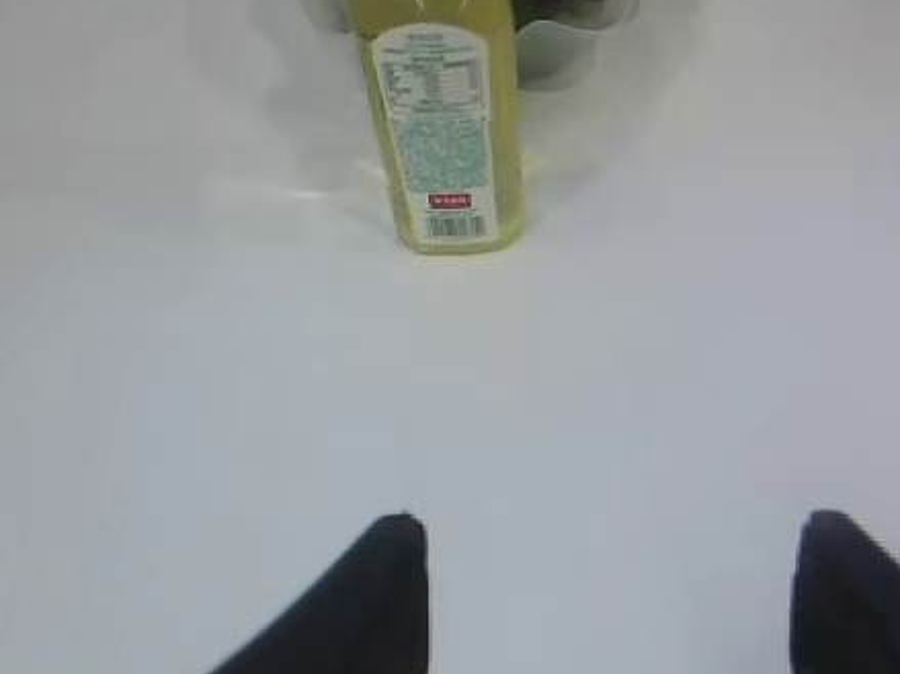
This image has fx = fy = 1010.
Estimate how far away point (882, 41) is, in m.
0.57
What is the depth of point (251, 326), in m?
0.45
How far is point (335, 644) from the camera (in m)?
0.09
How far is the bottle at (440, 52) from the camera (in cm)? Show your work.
Real size: about 6.0 cm
Edge pixels: (362, 64), (516, 41)
Size in pixels = sqrt((516 - 362)^2 + (64 - 41)^2) = 156 px
Distance = focal length * real size / size in pixels = 1010 * 6.0 / 156 = 38.8 cm
